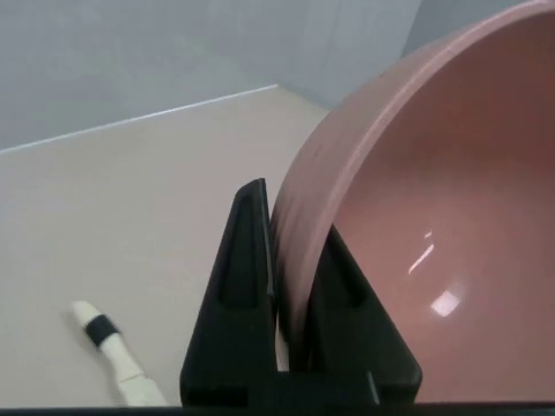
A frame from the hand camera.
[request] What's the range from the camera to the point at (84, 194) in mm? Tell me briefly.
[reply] It's about 488 mm away.
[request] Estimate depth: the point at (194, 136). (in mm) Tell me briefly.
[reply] Estimated at 664 mm.
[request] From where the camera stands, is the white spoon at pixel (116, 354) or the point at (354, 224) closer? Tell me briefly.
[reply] Closer: the point at (354, 224)
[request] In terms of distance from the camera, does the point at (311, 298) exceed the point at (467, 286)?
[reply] No
